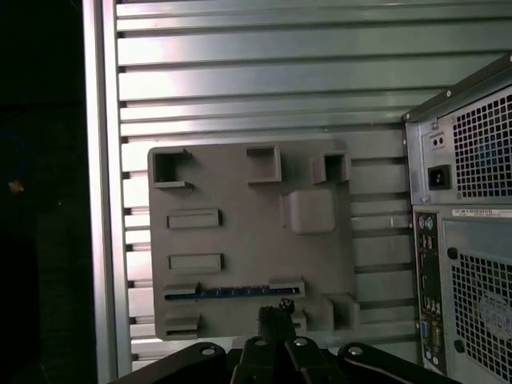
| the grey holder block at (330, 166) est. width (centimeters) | 4 |
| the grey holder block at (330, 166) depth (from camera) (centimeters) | 34 |
